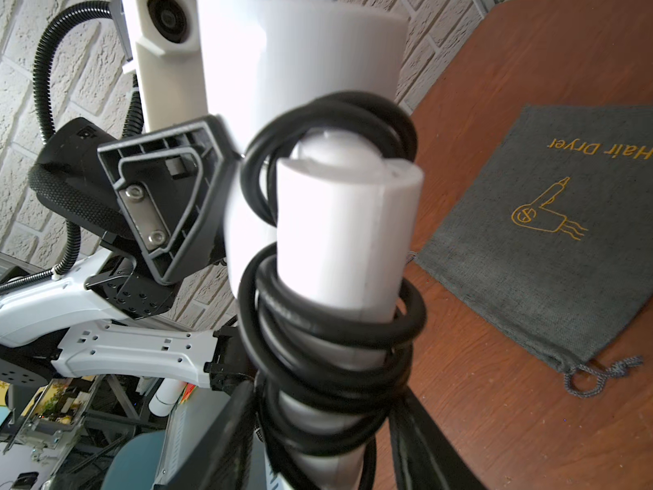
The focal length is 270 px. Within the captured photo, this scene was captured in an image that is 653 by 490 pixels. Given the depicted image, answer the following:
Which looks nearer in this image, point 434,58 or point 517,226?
point 517,226

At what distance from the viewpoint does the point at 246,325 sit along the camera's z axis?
0.072 m

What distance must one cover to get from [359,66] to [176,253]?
107 mm

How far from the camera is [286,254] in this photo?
0.065 metres

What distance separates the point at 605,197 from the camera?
0.249 metres

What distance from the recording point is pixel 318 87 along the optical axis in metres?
0.062

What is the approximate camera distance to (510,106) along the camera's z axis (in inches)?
15.00

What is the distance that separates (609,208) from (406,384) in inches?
11.42

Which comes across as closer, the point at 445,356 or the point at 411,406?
the point at 411,406

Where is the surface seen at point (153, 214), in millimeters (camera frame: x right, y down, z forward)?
(-78, -13, 123)

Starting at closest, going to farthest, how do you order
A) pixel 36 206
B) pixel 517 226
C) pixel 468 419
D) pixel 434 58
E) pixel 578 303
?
pixel 578 303
pixel 468 419
pixel 517 226
pixel 36 206
pixel 434 58

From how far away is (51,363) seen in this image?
0.330 m

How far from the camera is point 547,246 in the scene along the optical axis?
0.267 meters

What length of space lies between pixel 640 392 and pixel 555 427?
0.191 feet

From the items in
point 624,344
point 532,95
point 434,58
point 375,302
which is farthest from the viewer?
point 434,58

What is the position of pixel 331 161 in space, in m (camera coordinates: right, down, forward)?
(0.001, -0.017, 0.060)

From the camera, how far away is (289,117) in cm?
6.2

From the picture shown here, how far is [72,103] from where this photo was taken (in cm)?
47.3

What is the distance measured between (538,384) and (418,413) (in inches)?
9.08

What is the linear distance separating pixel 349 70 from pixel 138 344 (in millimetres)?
426

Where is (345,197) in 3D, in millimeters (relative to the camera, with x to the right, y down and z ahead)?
(4, -9, 54)

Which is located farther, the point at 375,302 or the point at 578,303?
the point at 578,303

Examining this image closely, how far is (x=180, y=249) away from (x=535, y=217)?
0.329 m
